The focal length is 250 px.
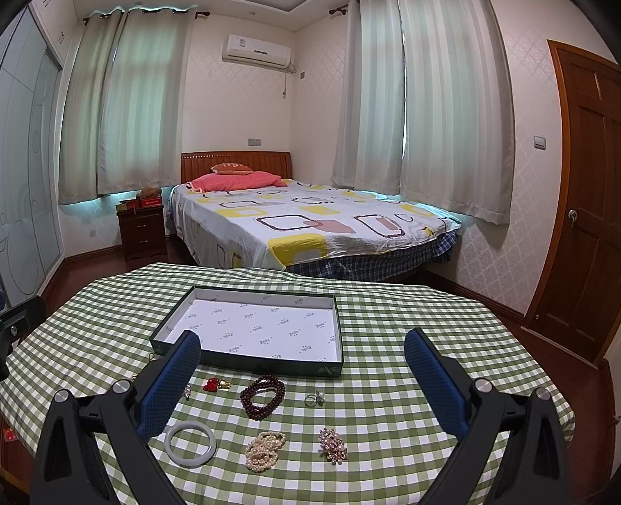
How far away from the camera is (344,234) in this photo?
3.064 ft

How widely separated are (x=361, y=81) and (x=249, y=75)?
4.676 ft

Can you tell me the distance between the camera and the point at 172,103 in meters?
1.91

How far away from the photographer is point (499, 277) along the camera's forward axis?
1363 millimetres

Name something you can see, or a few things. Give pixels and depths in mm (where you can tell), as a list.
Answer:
- dark bead bracelet [263, 396]
- checked table [410, 310]: 562 mm
- tray [242, 361]: 352 mm
- ring [314, 399]
- jade bangle [190, 443]

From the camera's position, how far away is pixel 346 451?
234 mm

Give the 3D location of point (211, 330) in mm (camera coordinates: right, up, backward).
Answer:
(-192, -152, -447)

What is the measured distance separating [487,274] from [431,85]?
1.42 m

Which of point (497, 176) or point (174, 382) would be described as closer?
point (174, 382)

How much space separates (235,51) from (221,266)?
102.15 inches

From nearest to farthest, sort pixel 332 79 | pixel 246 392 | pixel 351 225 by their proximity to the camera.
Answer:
pixel 246 392 → pixel 351 225 → pixel 332 79

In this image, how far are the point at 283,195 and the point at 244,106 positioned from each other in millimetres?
1606

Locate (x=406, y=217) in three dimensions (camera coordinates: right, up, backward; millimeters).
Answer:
(579, 213, -1432)

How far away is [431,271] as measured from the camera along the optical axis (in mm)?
1824

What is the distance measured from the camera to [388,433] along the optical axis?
0.849 ft

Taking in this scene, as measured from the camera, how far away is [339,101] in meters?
2.24

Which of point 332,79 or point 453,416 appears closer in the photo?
point 453,416

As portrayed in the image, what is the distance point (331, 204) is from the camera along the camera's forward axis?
59.85 inches
